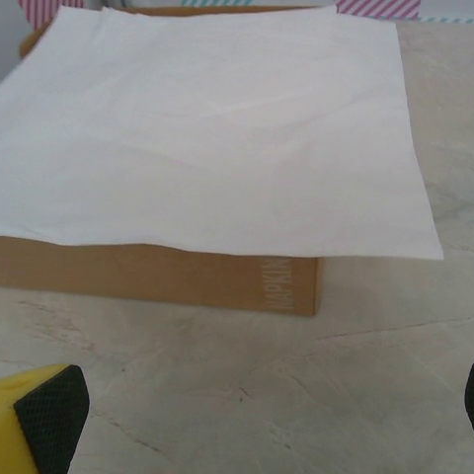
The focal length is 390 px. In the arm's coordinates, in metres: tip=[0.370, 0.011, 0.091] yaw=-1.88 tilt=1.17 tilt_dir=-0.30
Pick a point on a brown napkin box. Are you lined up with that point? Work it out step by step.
Brown napkin box: at (160, 276)
Where the gripper would land if it went straight down: (282, 454)
Offset right in the picture ≈ -0.051 m
Offset up in the picture ≈ 0.065 m
Picture right, in the arm's axes = (cos(yaw), sin(yaw)) = (cos(-1.88), sin(-1.88)) = (-0.304, -0.953)
Picture up, in the arm's axes = (-sin(yaw), cos(yaw)) = (0.953, -0.304)
Move = offset right × picture right + offset up × picture up = -0.051 × (-0.304, -0.953) + 0.065 × (0.953, -0.304) = (0.077, 0.029) m
New position = tip + move = (0.370, 0.011) + (0.077, 0.029) = (0.447, 0.040) m
Distance to move = √(0.077² + 0.029²) = 0.082 m
Lined up (within 0.02 m)? 0.082 ≥ 0.02, so no
